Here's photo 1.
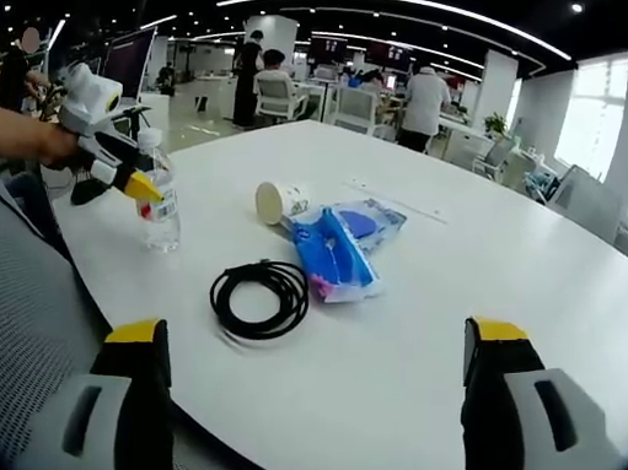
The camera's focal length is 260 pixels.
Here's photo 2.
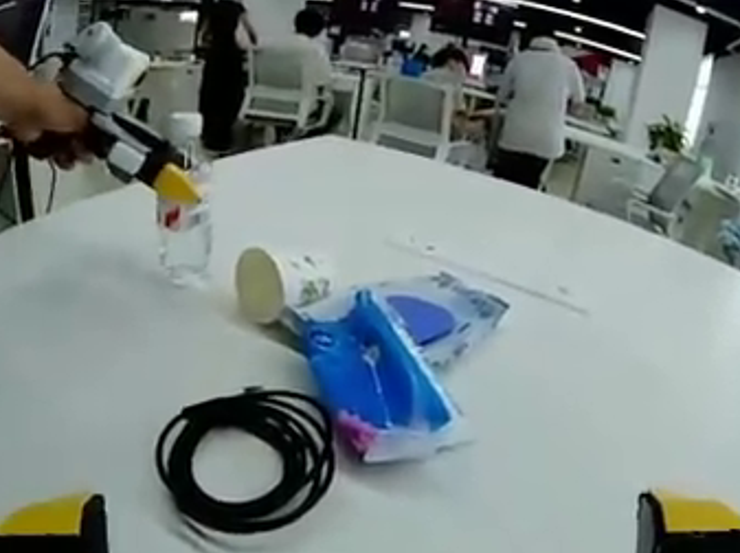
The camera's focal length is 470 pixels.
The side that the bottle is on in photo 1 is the left.
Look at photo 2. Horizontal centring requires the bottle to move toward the right.
